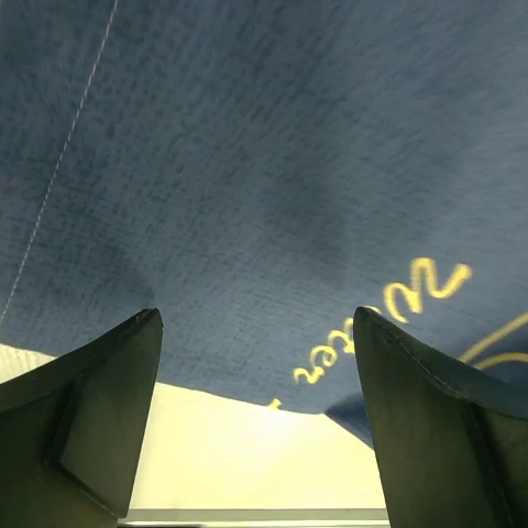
Is the blue cloth at (255,169) at a distance of less than 0.02 m from the tips of the gripper fingers?
A) No B) Yes
Answer: A) No
